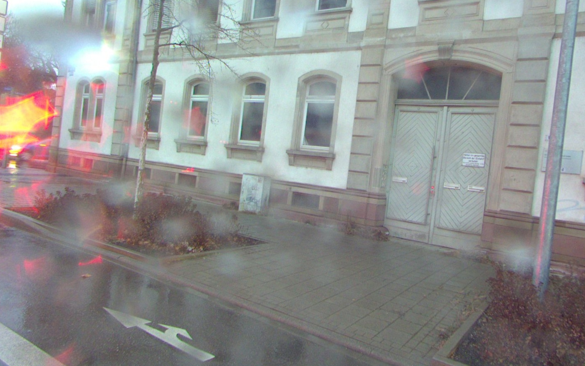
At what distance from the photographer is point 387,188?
10039 millimetres

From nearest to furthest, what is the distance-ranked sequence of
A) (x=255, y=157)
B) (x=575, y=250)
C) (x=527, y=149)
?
(x=575, y=250) → (x=527, y=149) → (x=255, y=157)

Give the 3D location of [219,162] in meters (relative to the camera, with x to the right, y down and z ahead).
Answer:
(-2.27, -0.60, 13.04)

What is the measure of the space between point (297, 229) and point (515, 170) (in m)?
4.92

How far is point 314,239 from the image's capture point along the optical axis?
8.67 meters

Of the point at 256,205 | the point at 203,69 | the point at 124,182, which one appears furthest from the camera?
the point at 124,182

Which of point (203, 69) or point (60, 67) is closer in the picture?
point (203, 69)

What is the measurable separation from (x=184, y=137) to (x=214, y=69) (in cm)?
246

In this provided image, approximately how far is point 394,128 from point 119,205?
6.39 meters

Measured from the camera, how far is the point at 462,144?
8.98 metres

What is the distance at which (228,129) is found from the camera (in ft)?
42.1

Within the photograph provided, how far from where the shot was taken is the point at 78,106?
59.0 ft

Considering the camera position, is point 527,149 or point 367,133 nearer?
point 527,149

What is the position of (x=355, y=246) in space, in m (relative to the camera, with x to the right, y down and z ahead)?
(1.46, 1.41, 9.34)

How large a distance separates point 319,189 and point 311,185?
22cm

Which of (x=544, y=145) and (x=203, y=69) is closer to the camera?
(x=544, y=145)

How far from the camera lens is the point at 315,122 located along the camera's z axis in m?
11.1

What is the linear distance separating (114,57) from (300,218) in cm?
1047

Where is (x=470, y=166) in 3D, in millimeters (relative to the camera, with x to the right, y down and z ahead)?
(3992, -361, 8862)

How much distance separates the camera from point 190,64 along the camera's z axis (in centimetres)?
1402

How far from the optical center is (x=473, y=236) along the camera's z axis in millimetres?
8747

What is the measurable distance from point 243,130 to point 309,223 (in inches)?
149

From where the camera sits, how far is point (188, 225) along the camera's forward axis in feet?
24.2
